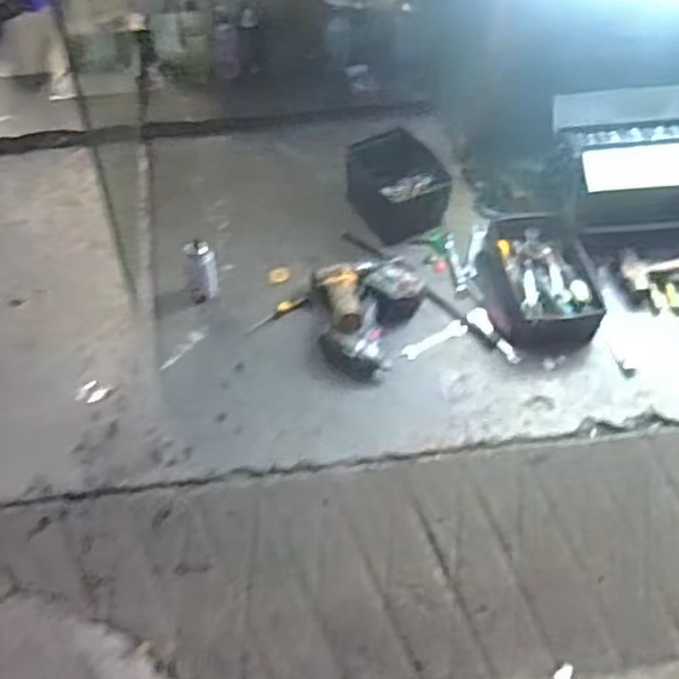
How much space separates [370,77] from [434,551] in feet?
4.270

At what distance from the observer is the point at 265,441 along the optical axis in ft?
4.744

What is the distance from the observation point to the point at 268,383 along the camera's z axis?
153.0 centimetres

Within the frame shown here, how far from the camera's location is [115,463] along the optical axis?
1.381m

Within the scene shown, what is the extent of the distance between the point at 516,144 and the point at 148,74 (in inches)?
41.09

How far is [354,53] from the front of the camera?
2141mm

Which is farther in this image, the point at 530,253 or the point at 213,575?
the point at 530,253

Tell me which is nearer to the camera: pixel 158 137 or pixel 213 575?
pixel 213 575

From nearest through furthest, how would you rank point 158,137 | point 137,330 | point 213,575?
1. point 213,575
2. point 137,330
3. point 158,137

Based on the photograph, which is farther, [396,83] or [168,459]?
[396,83]

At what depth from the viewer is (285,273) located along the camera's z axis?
1644mm

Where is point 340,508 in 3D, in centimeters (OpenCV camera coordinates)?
(-0.5, 31.3, 141.7)

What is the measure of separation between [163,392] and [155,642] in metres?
0.468

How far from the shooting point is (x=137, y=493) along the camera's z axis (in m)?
1.357

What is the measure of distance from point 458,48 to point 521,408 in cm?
105.6

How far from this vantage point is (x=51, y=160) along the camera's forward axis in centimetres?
186.4

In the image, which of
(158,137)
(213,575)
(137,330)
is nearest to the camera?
(213,575)

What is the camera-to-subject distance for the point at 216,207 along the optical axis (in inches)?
71.55

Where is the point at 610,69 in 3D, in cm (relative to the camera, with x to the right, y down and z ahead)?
(67.5, -68.5, 193.0)

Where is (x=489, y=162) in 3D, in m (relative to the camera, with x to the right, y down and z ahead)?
(0.380, -0.461, 1.956)

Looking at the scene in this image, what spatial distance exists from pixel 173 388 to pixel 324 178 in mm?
729

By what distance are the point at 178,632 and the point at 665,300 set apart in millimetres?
1224

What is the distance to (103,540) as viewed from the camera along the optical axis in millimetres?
1335
